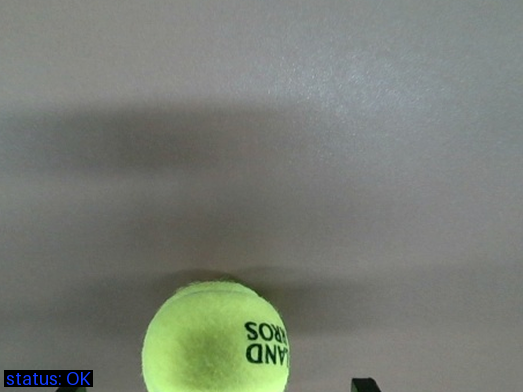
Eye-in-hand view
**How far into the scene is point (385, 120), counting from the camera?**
22.4 centimeters.

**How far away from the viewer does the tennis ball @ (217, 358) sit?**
18.1 centimeters.

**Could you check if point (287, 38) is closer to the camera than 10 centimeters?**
No.

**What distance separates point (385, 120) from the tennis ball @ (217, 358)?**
13.8 centimeters.

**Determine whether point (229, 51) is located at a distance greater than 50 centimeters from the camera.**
No.

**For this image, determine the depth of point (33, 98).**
21.7 centimeters.

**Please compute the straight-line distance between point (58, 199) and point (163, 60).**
8.8 centimeters.

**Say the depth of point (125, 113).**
22.0 centimeters.

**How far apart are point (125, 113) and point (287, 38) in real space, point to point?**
8.6 centimeters.

